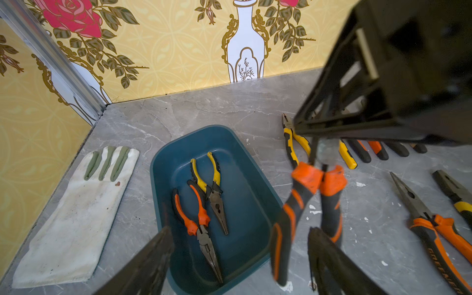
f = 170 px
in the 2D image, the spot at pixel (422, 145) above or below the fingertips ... above
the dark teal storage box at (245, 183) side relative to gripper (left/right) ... right
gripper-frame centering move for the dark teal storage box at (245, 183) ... 2 cm to the right / 12 cm down
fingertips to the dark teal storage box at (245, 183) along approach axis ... 19 cm
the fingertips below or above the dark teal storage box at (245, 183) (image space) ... below
